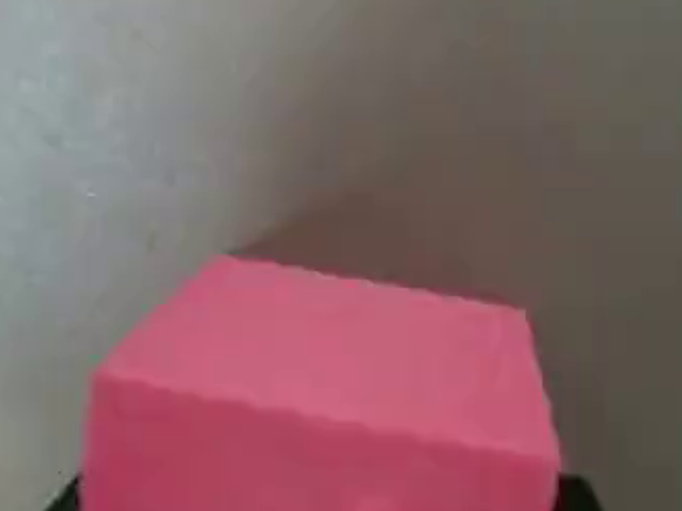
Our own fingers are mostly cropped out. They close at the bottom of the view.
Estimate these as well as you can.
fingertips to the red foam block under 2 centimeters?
no
